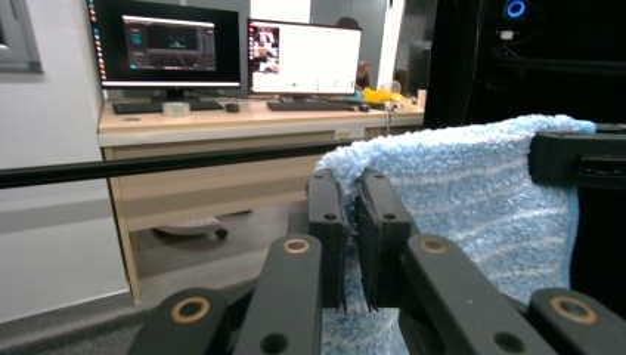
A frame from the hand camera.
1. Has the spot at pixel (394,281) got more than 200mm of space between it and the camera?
No.
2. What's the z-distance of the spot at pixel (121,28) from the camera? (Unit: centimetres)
~128.6cm.
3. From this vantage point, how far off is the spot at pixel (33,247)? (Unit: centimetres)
~104.8cm.
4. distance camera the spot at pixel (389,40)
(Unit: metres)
~4.776m.
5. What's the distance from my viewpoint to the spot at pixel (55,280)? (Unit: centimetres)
~111.5cm.
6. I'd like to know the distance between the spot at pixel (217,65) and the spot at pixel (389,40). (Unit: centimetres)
~394.1cm.
